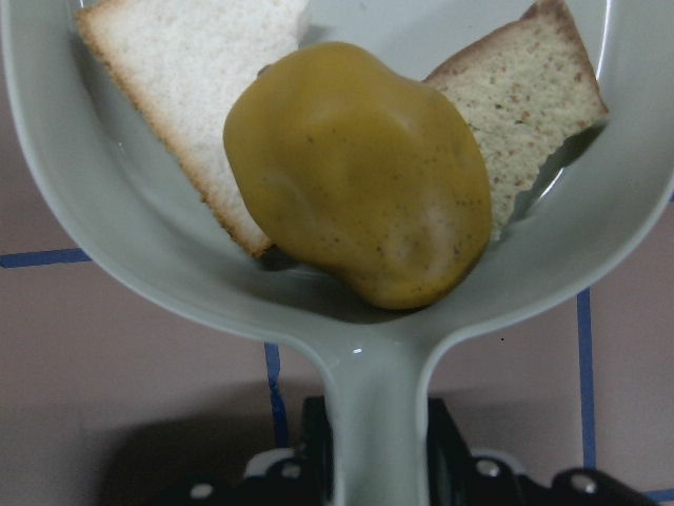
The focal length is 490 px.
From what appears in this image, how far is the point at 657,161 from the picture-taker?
0.524ft

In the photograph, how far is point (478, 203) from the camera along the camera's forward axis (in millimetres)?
153

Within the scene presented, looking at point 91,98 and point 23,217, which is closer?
point 91,98

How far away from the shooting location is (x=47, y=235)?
0.359m

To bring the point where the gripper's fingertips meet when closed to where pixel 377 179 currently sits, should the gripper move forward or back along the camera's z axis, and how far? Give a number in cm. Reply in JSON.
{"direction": "back", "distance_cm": 2.0}

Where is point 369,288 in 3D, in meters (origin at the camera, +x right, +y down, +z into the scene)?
(0.009, 0.011, 0.155)

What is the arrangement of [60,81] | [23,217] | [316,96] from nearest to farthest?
[316,96]
[60,81]
[23,217]

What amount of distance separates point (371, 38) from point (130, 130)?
98 millimetres

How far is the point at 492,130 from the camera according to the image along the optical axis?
0.181m

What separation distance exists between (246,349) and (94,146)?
9.04 inches

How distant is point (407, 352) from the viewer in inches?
5.59

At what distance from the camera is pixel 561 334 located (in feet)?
1.228

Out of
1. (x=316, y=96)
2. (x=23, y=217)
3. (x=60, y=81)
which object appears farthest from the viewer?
(x=23, y=217)

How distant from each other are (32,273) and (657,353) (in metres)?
0.477

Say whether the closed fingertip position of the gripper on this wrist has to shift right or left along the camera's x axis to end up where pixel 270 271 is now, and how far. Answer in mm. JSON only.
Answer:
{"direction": "left", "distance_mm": 38}

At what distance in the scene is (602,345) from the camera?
1.233 feet

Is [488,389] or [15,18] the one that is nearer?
[15,18]

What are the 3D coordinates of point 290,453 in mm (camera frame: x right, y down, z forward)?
(-12, 50, 123)

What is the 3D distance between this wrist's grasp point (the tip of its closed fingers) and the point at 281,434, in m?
0.237

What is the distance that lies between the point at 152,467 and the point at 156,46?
0.322m

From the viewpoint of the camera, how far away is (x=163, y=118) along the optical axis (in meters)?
0.174

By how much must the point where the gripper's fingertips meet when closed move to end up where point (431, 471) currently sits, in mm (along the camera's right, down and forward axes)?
(13, 2, -26)

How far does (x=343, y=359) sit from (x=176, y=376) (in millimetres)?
265

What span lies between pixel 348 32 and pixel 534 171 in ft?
0.290

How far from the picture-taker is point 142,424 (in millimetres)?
372

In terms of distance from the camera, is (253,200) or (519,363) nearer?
(253,200)

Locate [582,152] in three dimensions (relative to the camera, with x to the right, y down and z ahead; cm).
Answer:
(9.2, -3.8, 18.4)
